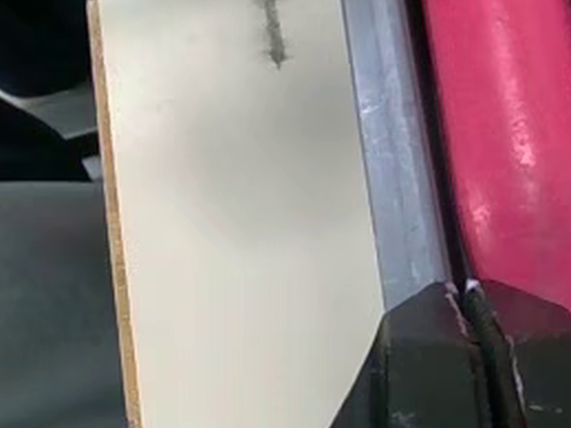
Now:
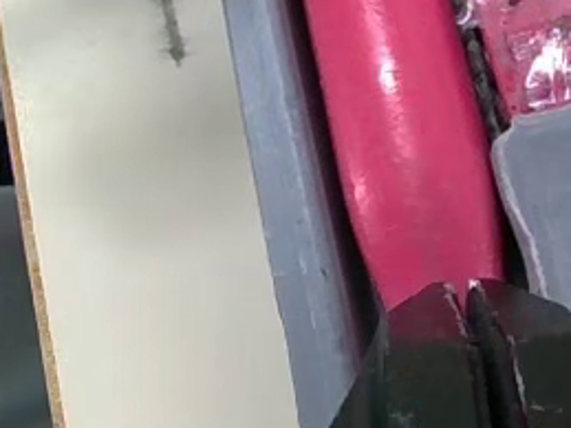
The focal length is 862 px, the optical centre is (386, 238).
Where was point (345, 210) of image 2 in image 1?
[457, 217]
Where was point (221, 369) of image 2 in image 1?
[310, 376]
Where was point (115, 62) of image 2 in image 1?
[217, 59]
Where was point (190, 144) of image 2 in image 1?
[290, 146]
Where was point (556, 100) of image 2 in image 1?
out of view
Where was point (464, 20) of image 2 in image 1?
out of view
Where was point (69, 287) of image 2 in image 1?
[155, 282]
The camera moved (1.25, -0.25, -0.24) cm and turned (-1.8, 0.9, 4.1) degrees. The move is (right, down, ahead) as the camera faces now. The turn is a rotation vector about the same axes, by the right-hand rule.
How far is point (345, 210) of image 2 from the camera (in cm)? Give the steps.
Same point in image 1: (457, 217)
Lens distortion: small
Without the rotation = (457, 217) rotated by (1.8, -0.9, -4.1) degrees = (441, 185)
Shift in x = 441 - 345 = 96 px
Pixels from centre = 441 - 386 = 55 px
Depth = (focal length * move right - pixels from centre * move ahead) / shift = (862 * 1.25 - 55 * (-0.24)) / 96 = (1077.5 - (-13.2)) / 96 = 1090.7 / 96 = 11.4 cm
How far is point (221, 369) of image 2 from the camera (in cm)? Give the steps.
Same point in image 1: (310, 376)
Lens distortion: small
Without the rotation = (310, 376) rotated by (1.8, -0.9, -4.1) degrees = (306, 354)
Shift in x = 306 - 221 = 85 px
Pixels from centre = 306 - 386 = -80 px
Depth = (focal length * move right - pixels from centre * move ahead) / shift = (862 * 1.25 - (-80) * (-0.24)) / 85 = (1077.5 - 19.2) / 85 = 1058.3 / 85 = 12.5 cm
